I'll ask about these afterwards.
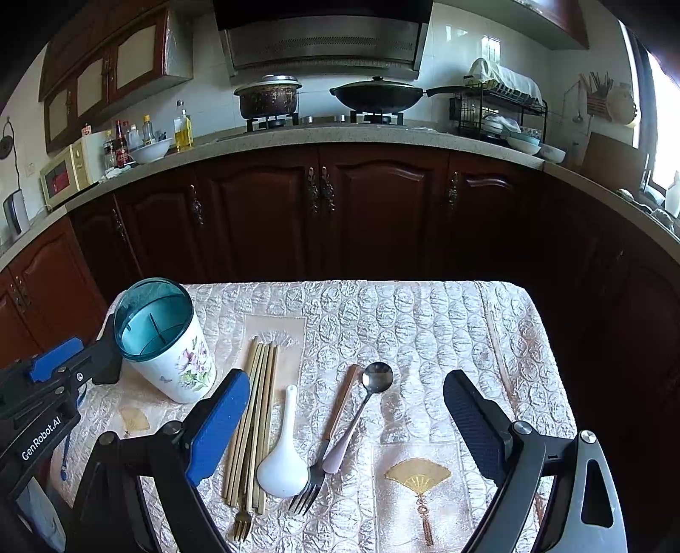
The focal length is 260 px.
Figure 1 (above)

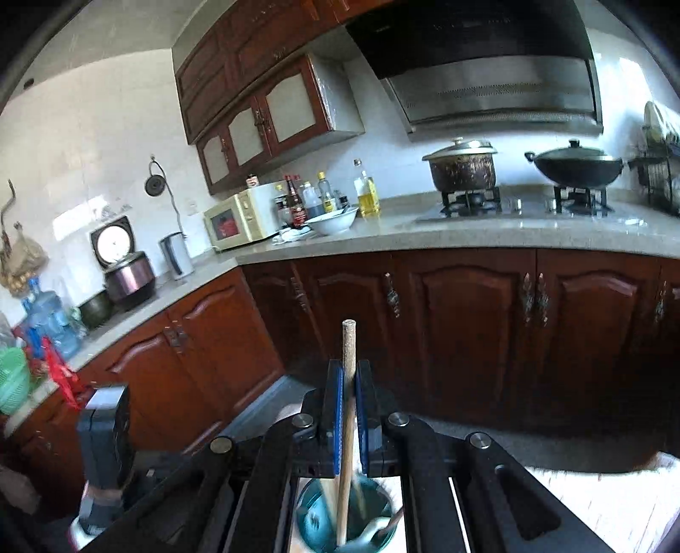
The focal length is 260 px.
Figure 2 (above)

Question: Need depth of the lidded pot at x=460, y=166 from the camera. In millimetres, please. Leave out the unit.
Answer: 623

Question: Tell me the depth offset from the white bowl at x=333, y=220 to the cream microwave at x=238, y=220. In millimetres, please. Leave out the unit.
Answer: 463

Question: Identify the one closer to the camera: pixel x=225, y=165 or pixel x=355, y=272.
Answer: pixel x=355, y=272

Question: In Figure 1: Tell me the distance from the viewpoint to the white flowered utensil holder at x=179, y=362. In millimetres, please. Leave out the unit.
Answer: 251

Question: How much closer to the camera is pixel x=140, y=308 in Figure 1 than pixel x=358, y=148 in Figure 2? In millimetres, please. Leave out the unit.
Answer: 857

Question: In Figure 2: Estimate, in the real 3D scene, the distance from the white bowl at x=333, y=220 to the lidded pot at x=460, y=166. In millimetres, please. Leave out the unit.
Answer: 438

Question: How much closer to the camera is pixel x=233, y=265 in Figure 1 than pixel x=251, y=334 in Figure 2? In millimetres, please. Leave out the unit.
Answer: 383

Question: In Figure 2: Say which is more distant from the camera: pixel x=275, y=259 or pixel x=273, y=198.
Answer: pixel x=273, y=198

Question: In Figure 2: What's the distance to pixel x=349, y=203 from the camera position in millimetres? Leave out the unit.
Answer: 1156

